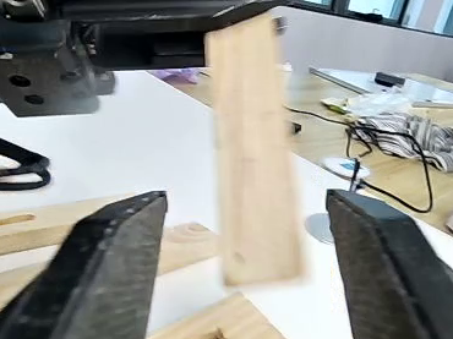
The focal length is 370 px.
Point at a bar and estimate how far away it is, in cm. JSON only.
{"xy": [251, 164], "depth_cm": 12.8}
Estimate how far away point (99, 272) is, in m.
0.06
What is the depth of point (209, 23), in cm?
13.1
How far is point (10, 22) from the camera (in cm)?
12.5
